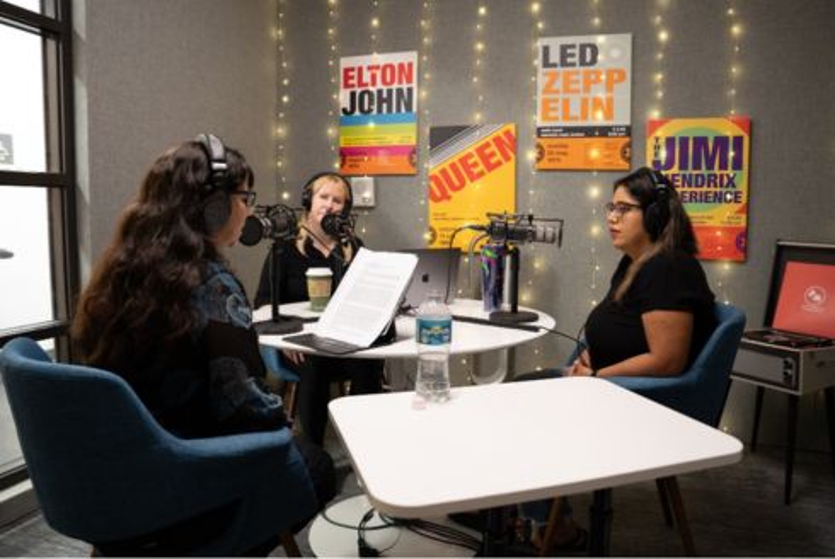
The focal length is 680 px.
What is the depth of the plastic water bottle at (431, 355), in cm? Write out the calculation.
Edge pixels: (433, 292), (433, 403)
Real size parallel to the image plane ≈ 26.2 cm
Size in pixels = 403 - 292 = 111 px
Distance = focal length * real size / size in pixels = 680 * 26.2 / 111 = 160.5 cm
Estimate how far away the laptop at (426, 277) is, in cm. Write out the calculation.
Edge pixels: (398, 250), (460, 250)
Real size parallel to the image plane ≈ 25.1 cm
Size in pixels = 460 - 398 = 62 px
Distance = focal length * real size / size in pixels = 680 * 25.1 / 62 = 275.3 cm
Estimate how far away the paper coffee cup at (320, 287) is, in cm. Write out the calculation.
Edge pixels: (319, 267), (319, 312)
Real size parallel to the image plane ≈ 17.0 cm
Size in pixels = 312 - 267 = 45 px
Distance = focal length * real size / size in pixels = 680 * 17.0 / 45 = 256.9 cm
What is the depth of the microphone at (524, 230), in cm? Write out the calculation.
Edge pixels: (485, 232), (562, 232)
Real size parallel to the image plane ≈ 30.1 cm
Size in pixels = 562 - 485 = 77 px
Distance = focal length * real size / size in pixels = 680 * 30.1 / 77 = 265.8 cm
